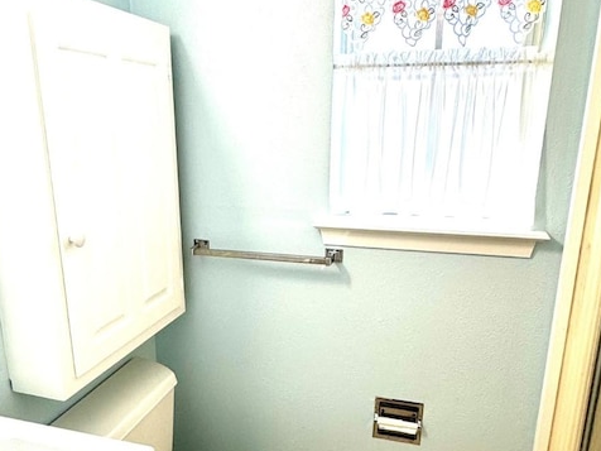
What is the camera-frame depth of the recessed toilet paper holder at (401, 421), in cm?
170.6
